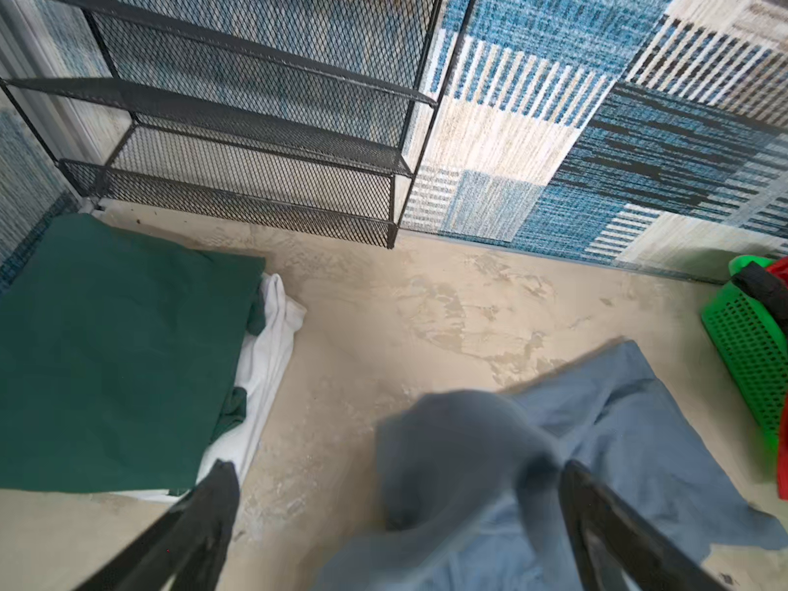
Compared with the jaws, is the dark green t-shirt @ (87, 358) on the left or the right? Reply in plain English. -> For alignment with the dark green t-shirt @ (87, 358), the direction of travel is left.
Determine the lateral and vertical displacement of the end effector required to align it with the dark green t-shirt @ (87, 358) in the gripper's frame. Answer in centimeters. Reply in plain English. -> In the gripper's frame, pointing the fingers straight at the dark green t-shirt @ (87, 358) calls for a shift of 26.9 cm to the left and 9.5 cm down.
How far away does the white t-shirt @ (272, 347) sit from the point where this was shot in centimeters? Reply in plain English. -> The distance between the lens and the white t-shirt @ (272, 347) is 35.2 cm.
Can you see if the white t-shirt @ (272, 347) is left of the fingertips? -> Yes
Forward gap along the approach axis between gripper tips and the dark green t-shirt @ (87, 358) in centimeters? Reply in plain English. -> The remaining forward travel before the fingers are even with the dark green t-shirt @ (87, 358) is 17.3 cm.
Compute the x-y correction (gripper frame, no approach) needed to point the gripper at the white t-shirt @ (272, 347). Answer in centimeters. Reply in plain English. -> To center the white t-shirt @ (272, 347) on the tool axis, the gripper moves 13.1 cm to the left and 12.5 cm down.
